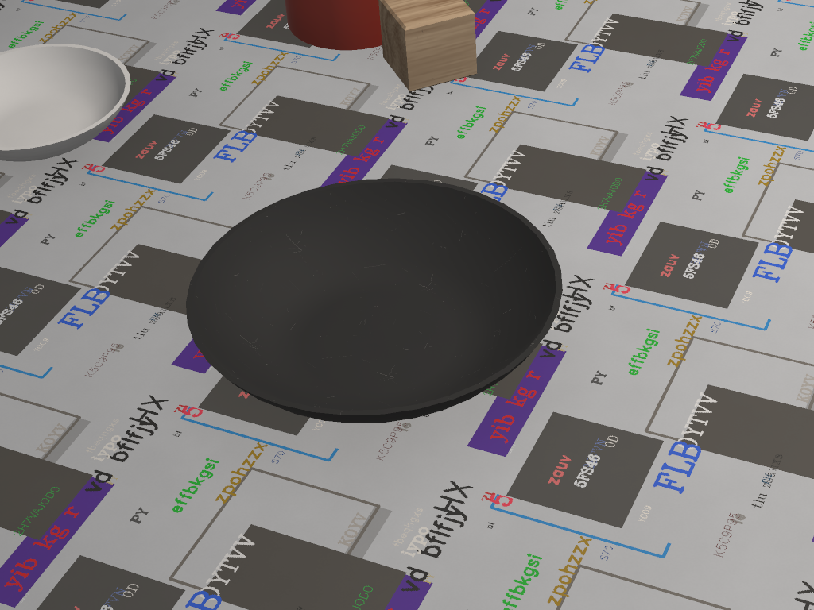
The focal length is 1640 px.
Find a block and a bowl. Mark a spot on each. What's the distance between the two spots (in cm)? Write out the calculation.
Block: at (428, 40), depth: about 93.8 cm
Bowl: at (374, 299), depth: about 80.2 cm
Difference across the image: about 15.1 cm
Depth difference = 93.8 - 80.2 = 13.6 cm
Straight-line distance = sqrt(difference across the image^2 + depth difference^2) = sqrt(15.1^2 + 13.6^2) = 20.3 cm
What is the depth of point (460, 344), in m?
0.772
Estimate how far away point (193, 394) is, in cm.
76.3
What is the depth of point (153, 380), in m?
0.772
